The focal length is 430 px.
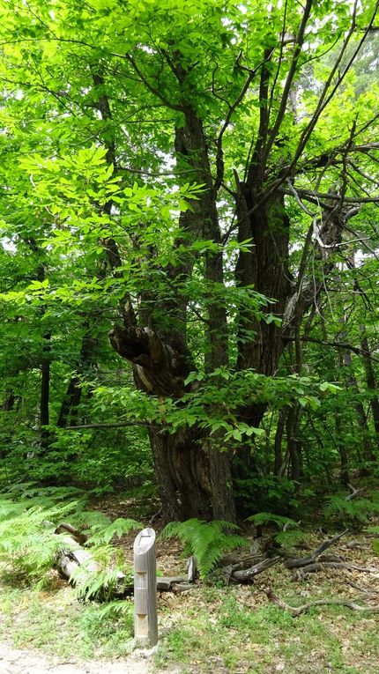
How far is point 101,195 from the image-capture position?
3.75 m

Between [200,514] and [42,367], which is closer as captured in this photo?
[200,514]

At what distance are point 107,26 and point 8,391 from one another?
8557 mm

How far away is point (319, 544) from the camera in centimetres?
593

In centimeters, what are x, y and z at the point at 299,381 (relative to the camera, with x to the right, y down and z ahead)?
(109, 44, 423)

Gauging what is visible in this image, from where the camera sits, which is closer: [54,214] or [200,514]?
[54,214]

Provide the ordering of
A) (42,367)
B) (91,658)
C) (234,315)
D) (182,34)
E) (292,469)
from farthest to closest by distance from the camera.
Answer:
1. (42,367)
2. (292,469)
3. (234,315)
4. (182,34)
5. (91,658)

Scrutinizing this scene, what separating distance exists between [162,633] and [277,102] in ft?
21.8

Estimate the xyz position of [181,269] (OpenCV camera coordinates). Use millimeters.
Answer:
(-124, -1001, 6305)

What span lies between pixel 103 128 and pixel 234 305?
2710 millimetres

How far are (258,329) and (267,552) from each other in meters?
2.92

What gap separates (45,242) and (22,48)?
272 centimetres

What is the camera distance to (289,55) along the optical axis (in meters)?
4.92

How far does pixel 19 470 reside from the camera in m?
9.30

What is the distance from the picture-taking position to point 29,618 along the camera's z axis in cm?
385

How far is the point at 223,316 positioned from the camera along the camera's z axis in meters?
5.32

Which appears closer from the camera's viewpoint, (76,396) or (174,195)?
(174,195)

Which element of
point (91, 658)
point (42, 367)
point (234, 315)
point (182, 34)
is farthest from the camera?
point (42, 367)

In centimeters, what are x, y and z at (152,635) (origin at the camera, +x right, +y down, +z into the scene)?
(-29, 231, 331)

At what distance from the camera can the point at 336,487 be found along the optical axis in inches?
329

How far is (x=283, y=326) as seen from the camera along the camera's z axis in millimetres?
6504

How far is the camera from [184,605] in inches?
164

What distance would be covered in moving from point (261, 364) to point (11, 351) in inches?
195
